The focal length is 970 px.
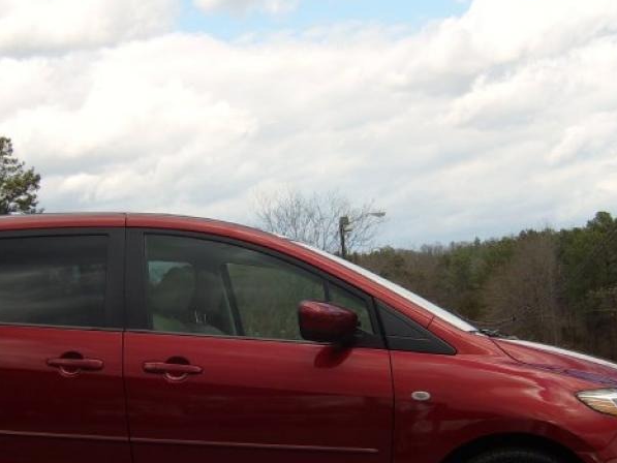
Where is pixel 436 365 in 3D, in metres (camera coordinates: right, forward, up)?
(0.55, 4.19, -0.57)

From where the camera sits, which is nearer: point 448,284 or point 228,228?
point 228,228

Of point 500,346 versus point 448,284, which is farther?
point 448,284

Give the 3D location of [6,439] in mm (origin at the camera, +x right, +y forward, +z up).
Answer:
(-1360, 4256, -938)

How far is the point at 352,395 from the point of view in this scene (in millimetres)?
4132

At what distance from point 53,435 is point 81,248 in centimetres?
90

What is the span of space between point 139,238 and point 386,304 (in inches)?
46.9

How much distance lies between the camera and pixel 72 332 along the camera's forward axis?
14.3ft

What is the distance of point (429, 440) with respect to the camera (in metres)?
4.09

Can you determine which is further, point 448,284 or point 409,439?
point 448,284

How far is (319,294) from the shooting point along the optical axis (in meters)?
4.42

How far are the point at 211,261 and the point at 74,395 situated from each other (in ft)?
2.86

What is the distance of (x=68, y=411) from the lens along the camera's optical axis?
4.22 metres

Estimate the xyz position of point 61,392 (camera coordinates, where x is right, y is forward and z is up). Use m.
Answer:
(-1.10, 4.22, -0.71)

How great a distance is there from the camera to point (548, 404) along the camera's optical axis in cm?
407

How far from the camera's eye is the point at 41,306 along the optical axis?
445 cm

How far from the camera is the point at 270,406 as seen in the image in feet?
13.6

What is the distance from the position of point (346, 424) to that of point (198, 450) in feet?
2.14

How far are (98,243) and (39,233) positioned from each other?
0.31m

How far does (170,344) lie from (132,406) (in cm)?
32

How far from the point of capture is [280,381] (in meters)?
4.15
